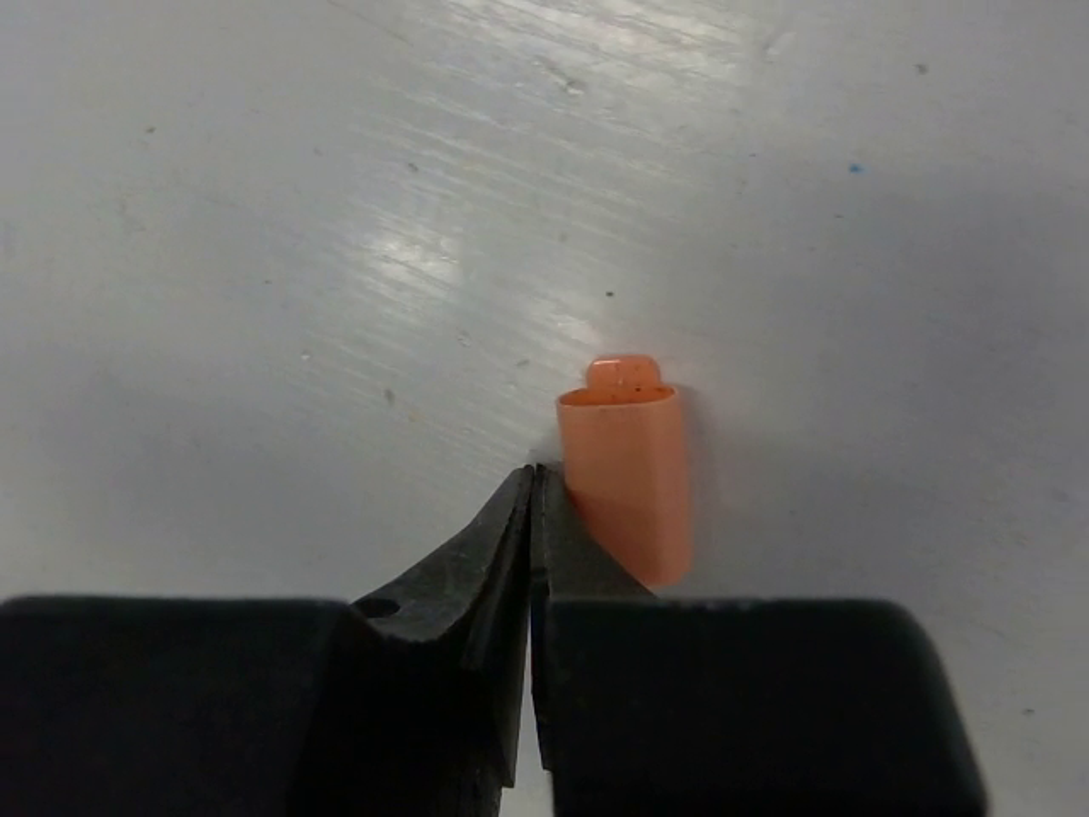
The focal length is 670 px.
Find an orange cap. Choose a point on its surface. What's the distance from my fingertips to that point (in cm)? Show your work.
Where the fingertips would meet: pixel (534, 488), depth: about 14.9 cm
Orange cap: pixel (628, 485), depth: about 13.1 cm
Ahead = object depth - fingertip depth = 13.1 - 14.9 = -1.8 cm
Right of the fingertips: about 1.9 cm
Down from the fingertips: about -0.3 cm
Total distance = sqrt(ahead^2 + right^2 + down^2) = sqrt((-1.8)^2 + 1.9^2 + (-0.3)^2) = 2.6 cm
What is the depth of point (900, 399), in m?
0.125
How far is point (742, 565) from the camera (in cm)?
14.4
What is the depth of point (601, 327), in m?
0.136
